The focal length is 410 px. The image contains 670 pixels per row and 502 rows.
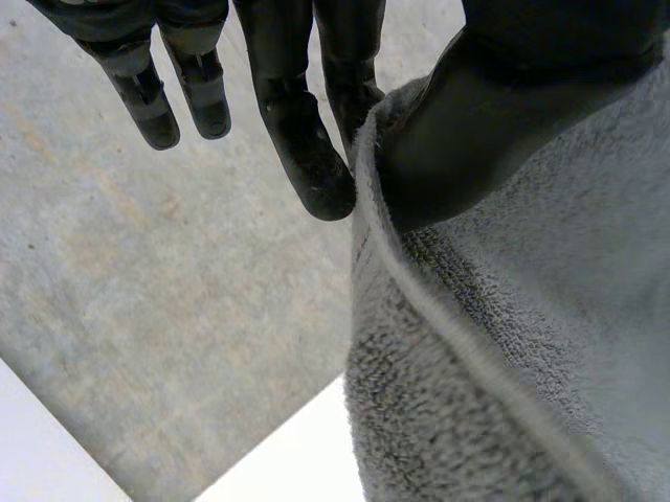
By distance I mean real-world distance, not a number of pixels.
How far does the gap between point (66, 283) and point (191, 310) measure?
0.185 m

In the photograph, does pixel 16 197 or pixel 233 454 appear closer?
pixel 16 197

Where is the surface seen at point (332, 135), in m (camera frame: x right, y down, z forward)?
(-0.007, -0.217, 0.746)

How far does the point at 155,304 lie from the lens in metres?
0.653

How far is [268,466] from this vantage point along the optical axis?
0.618 m

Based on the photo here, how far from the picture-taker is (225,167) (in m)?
0.684

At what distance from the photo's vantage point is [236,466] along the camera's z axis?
2.234 ft

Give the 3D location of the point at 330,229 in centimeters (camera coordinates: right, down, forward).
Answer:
(-1.0, -4.5, 74.2)

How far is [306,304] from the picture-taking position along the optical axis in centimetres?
72.9

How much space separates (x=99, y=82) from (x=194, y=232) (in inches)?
10.52

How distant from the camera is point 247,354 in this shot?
0.698 meters

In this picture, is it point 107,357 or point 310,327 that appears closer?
point 107,357

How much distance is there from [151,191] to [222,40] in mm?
281

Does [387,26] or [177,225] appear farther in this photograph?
[387,26]

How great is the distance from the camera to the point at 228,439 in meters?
0.690

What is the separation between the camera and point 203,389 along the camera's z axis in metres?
0.677

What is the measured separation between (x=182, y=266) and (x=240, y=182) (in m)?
0.168

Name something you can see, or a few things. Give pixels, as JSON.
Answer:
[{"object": "towel", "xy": [523, 346]}]
